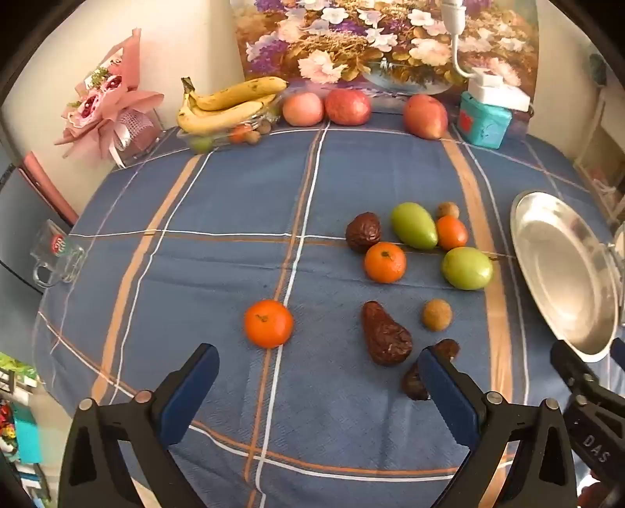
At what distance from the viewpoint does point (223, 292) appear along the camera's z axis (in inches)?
8.90

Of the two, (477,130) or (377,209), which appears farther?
(477,130)

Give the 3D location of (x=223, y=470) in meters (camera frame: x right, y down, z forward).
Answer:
(-0.079, 0.167, 0.142)

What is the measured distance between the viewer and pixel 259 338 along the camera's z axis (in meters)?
0.179

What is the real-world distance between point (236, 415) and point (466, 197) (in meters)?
0.340

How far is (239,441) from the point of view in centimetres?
15.7

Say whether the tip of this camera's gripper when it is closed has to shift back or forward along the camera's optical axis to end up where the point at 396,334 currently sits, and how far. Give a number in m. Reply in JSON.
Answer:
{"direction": "forward", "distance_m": 0.034}

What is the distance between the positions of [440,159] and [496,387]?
0.294 m

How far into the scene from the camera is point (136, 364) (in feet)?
0.644

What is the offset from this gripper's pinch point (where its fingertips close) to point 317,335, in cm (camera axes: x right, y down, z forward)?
(0.2, 1.6, 6.6)

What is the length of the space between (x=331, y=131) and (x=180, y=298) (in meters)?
0.323

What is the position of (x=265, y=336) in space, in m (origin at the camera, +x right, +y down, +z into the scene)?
(-0.039, 0.048, 0.178)

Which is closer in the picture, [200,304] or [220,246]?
[200,304]

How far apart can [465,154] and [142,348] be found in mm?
505

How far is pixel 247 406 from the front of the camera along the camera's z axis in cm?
17.2

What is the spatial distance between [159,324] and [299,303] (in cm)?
15.8

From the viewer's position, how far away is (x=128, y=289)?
24.4 cm

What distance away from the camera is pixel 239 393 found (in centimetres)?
17.8

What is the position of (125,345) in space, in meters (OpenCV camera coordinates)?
(-0.224, 0.084, 0.208)

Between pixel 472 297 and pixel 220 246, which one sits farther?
pixel 220 246

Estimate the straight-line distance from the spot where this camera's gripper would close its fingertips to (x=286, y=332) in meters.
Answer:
0.058

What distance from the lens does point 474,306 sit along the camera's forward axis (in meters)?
0.189

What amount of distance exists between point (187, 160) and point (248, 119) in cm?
15.1

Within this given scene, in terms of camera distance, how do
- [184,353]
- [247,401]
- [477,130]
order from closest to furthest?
[247,401]
[184,353]
[477,130]

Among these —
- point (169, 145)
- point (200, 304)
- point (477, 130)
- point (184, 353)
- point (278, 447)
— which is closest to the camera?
point (278, 447)

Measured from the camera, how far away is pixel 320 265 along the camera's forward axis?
0.747 ft

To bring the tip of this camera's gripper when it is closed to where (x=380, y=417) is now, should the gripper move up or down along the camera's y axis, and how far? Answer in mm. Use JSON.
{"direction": "down", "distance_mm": 77}
